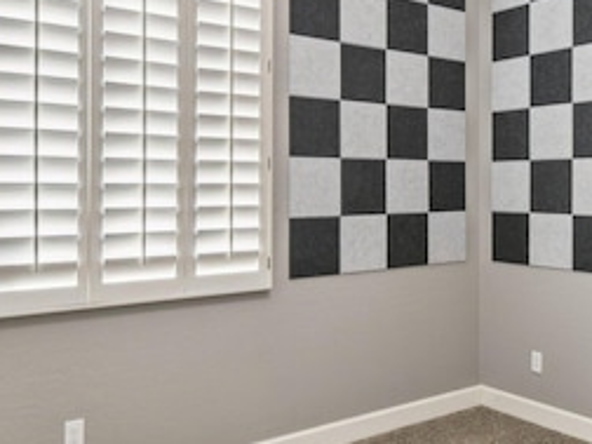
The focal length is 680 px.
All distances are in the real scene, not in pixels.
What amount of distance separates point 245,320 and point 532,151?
5.42ft

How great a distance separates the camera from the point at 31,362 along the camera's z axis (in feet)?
8.51

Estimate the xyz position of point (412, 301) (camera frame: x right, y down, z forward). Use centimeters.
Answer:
(61, 41, 344)

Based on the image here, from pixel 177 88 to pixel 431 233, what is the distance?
148 centimetres

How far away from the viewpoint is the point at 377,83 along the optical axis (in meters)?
3.28

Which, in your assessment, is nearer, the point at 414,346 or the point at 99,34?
the point at 99,34

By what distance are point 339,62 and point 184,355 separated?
1459 mm

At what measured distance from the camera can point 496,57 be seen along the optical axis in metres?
3.53

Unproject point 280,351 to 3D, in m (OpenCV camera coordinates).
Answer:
(-0.04, 0.57, 3.07)

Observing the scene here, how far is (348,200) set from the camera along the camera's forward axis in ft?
10.6

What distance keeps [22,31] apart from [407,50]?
1.72 meters

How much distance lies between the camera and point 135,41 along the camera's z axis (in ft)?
8.74

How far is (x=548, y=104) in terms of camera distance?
10.6 feet

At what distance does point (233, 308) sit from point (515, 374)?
157 cm

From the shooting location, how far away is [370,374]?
3.31m

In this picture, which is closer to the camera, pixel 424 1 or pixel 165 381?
pixel 165 381

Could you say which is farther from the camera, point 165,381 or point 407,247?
point 407,247

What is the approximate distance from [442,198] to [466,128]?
1.41ft

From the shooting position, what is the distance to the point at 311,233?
10.3 ft

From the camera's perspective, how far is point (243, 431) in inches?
118

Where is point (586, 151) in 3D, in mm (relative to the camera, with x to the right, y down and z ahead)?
(1389, -339, 3036)
